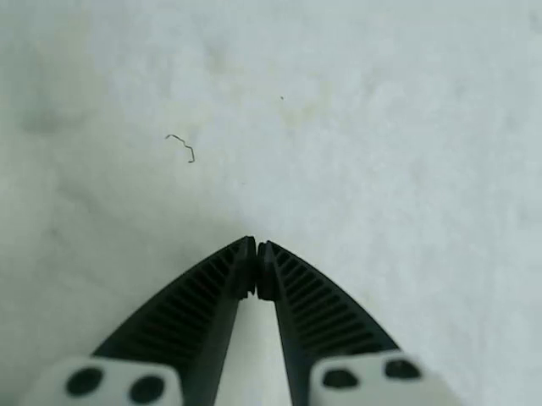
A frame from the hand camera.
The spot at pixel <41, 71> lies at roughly 5.6 inches from the camera.
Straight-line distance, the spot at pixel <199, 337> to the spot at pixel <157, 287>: 2.0 inches.
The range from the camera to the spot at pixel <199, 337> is 3.5 inches.
